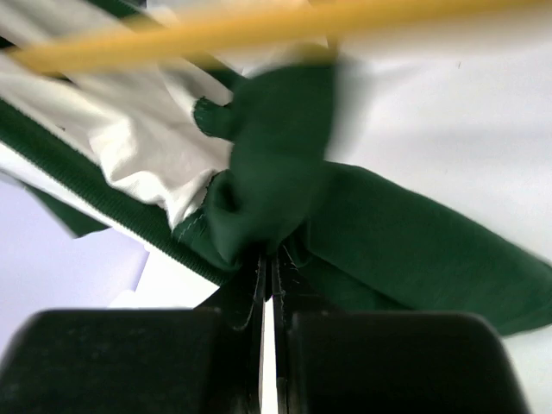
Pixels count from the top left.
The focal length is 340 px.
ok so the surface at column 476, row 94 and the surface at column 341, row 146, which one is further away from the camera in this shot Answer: the surface at column 341, row 146
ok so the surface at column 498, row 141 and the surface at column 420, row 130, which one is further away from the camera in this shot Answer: the surface at column 420, row 130
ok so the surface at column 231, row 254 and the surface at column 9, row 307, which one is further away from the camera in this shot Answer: the surface at column 9, row 307
